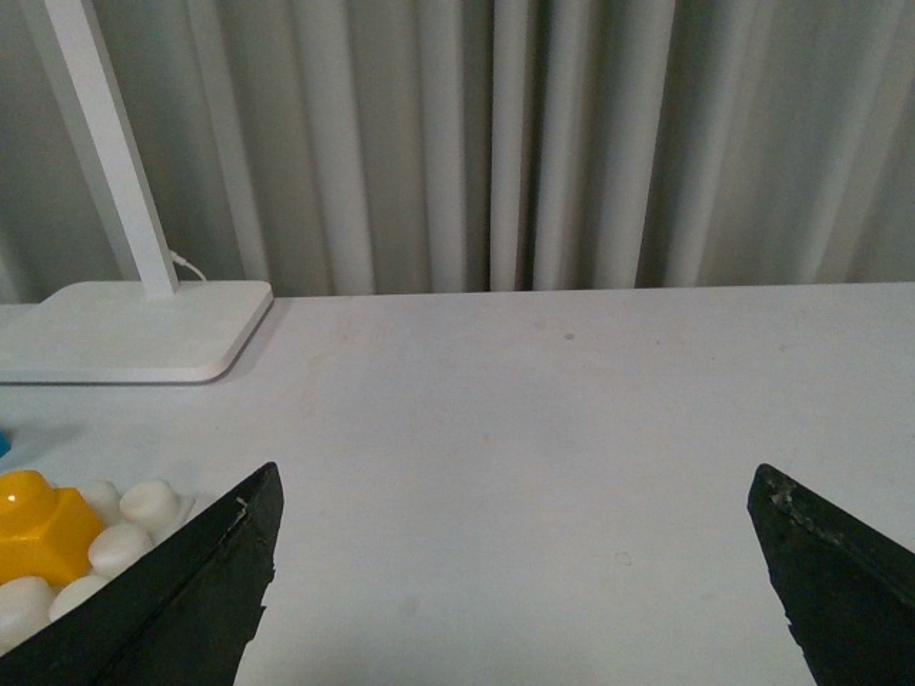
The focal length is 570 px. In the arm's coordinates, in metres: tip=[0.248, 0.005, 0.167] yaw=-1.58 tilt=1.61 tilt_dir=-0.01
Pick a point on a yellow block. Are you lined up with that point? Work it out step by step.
Yellow block: at (49, 528)
Going straight down, the gripper lands: below the image
Gap right in the image: about -0.199 m
Gap up in the image: about 0.110 m
Image right, in the arm's axes = (cos(yaw), sin(yaw)) = (cos(-1.58), sin(-1.58)) = (-0.009, -1.000)
Image up, in the arm's axes = (-sin(yaw), cos(yaw)) = (1.000, -0.009)
Move = gap right * image right + gap up * image up = -0.199 * (-0.009, -1.000) + 0.110 * (1.000, -0.009) = (0.112, 0.198) m
Goal = tip + move = (0.248, 0.005) + (0.112, 0.198) = (0.360, 0.203) m
Distance to move = sqrt(0.112^2 + 0.198^2) = 0.227 m
Lined up (within 0.02 m)? 0.227 >= 0.02, so no
